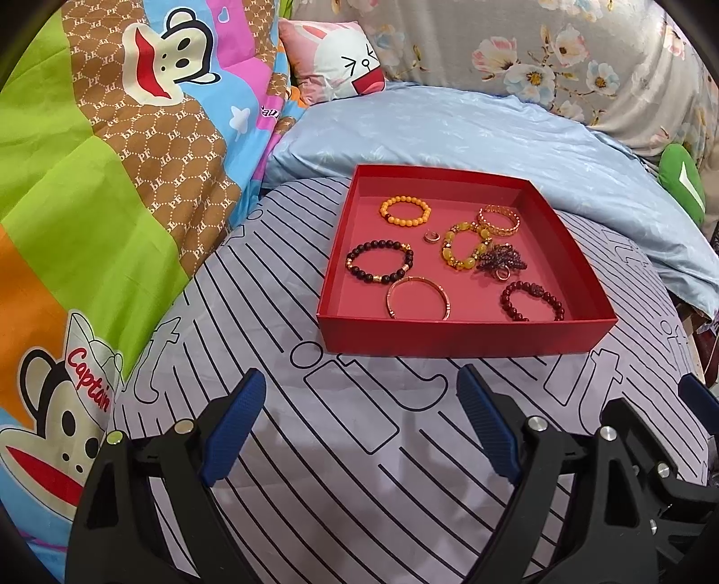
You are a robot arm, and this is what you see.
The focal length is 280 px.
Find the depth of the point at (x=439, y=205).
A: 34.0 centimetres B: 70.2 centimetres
A
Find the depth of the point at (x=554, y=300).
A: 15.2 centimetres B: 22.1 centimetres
B
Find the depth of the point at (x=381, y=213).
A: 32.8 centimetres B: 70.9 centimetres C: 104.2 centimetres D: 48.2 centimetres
A
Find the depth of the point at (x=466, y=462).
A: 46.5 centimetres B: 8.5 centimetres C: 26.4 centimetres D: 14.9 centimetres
D
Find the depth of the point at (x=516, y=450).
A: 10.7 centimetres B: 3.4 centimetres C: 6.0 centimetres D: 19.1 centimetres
C
